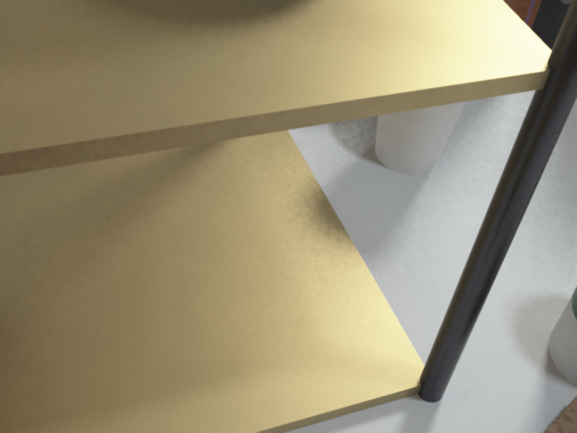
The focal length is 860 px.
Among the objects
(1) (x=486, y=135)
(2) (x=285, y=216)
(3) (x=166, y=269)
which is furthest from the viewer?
(1) (x=486, y=135)

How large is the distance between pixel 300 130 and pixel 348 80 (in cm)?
33.2

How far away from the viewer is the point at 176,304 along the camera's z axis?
0.503 m

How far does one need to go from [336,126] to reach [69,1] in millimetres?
348

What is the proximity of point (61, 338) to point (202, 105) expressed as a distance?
234mm

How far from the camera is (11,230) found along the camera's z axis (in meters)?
0.528

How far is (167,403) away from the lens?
45.7cm

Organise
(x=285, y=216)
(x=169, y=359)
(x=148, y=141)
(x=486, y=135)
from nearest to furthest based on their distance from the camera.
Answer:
(x=148, y=141)
(x=169, y=359)
(x=285, y=216)
(x=486, y=135)

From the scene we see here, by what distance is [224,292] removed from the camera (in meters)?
0.514

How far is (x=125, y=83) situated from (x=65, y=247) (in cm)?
25.1

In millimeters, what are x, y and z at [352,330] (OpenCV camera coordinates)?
(37, 67, 506)

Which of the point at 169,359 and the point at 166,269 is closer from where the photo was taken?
the point at 169,359

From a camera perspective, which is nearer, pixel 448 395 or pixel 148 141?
pixel 148 141

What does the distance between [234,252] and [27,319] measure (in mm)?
129

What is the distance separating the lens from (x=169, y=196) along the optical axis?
0.565m

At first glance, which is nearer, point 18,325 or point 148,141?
point 148,141

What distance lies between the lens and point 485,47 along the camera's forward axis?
0.338 m

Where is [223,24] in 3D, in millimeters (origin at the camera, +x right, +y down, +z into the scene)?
(-25, -72, 327)

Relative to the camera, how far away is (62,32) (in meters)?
0.311

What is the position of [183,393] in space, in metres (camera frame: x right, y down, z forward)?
(-0.056, 0.095, 0.462)

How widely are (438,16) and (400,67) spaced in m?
0.043

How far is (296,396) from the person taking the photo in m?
0.470

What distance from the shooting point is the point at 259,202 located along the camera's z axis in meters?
0.571
